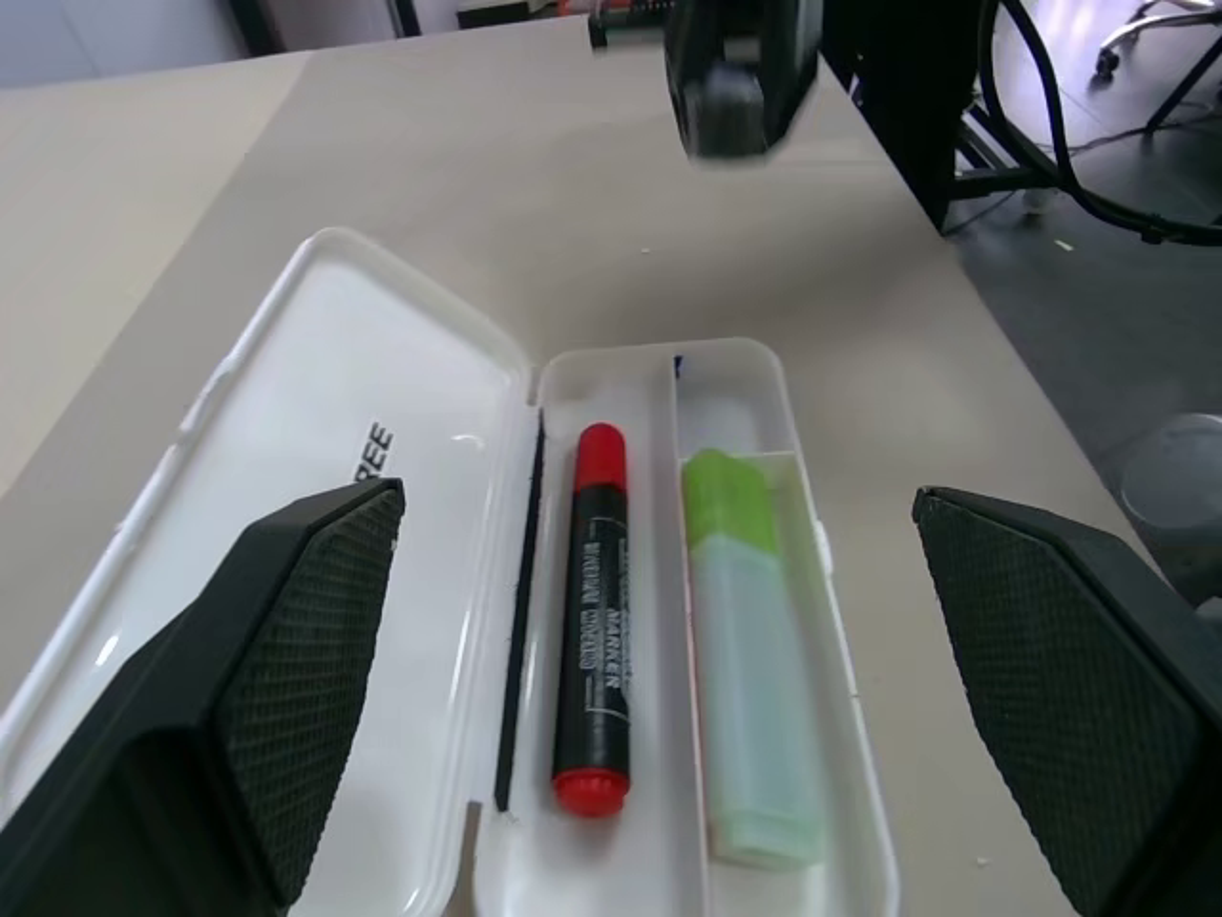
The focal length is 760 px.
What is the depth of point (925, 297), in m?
0.30
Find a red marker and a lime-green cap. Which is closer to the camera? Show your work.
Red marker: pixel (592, 711), depth ≈ 17.4 cm
Lime-green cap: pixel (728, 501), depth ≈ 21.7 cm
Compare the depths: 17.4 < 21.7
Closer to the camera: red marker
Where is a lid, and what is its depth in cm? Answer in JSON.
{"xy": [363, 373], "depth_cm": 19.9}
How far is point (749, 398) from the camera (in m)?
0.26
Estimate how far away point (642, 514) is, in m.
0.23
